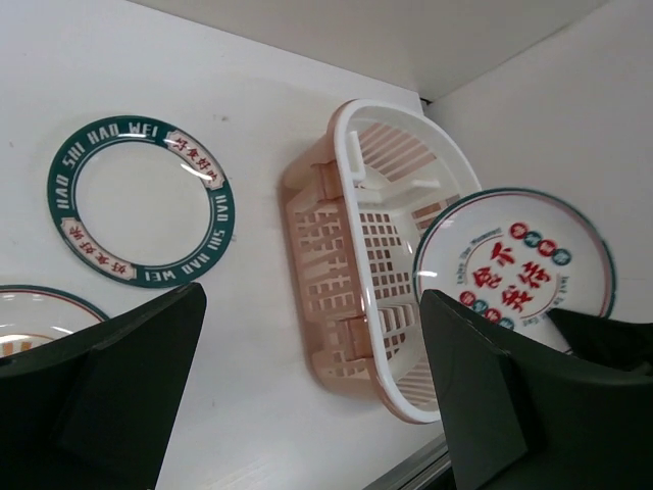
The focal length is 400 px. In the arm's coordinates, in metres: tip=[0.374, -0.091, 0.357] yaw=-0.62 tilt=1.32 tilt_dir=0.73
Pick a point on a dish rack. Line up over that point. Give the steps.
Dish rack: pixel (361, 232)
Going straight down, the gripper lands at: (100, 355)
Offset right in the picture ≈ 0.201 m
Offset up in the picture ≈ 0.135 m
Picture right, in the arm's axes = (cos(yaw), sin(yaw)) = (cos(-0.62), sin(-0.62)) = (0.814, -0.581)
Picture up, in the arm's axes = (-sin(yaw), cos(yaw)) = (0.581, 0.814)
Move = offset right × picture right + offset up × picture up = 0.201 × (0.814, -0.581) + 0.135 × (0.581, 0.814) = (0.242, -0.007) m
New position = tip + move = (0.374, -0.091) + (0.242, -0.007) = (0.616, -0.098) m
Distance to move = √(0.242² + (-0.007)²) = 0.242 m
Lined up before the move (within 0.02 m)? 0.242 ≥ 0.02, so no
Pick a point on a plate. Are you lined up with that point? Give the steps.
Plate: pixel (515, 254)
Going straight down, the gripper lands at: (100, 355)
Offset right in the picture ≈ 0.342 m
Offset up in the picture ≈ 0.114 m
Picture right, in the arm's axes = (cos(yaw), sin(yaw)) = (cos(-0.62), sin(-0.62)) = (0.814, -0.581)
Picture up, in the arm's axes = (-sin(yaw), cos(yaw)) = (0.581, 0.814)
Move = offset right × picture right + offset up × picture up = 0.342 × (0.814, -0.581) + 0.114 × (0.581, 0.814) = (0.345, -0.106) m
New position = tip + move = (0.374, -0.091) + (0.345, -0.106) = (0.719, -0.197) m
Distance to move = √(0.345² + (-0.106)²) = 0.361 m
Lined up (within 0.02 m)? 0.361 ≥ 0.02, so no
